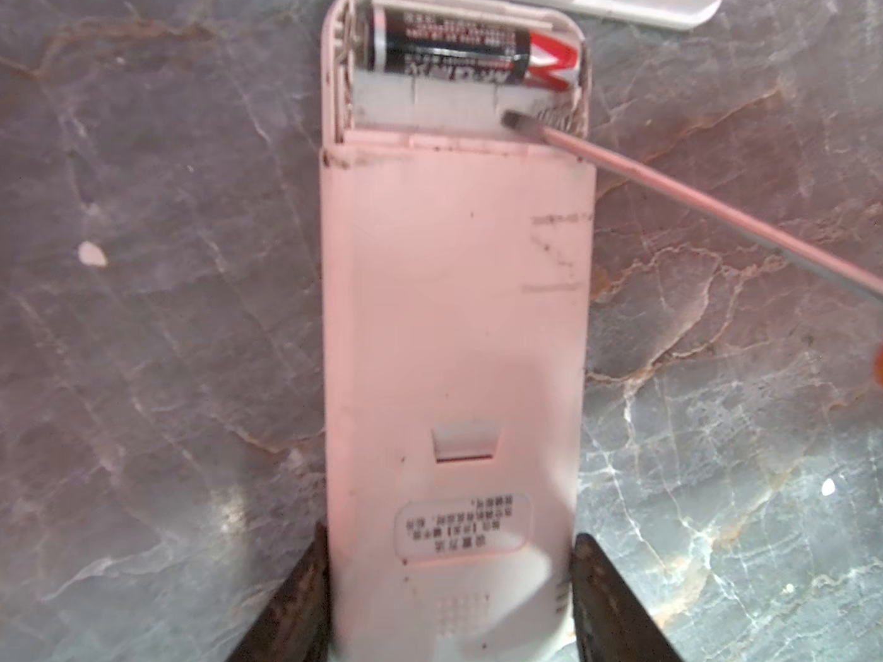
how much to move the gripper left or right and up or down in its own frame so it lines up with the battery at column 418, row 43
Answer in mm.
left: 4 and up: 95
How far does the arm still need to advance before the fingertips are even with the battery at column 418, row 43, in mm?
29
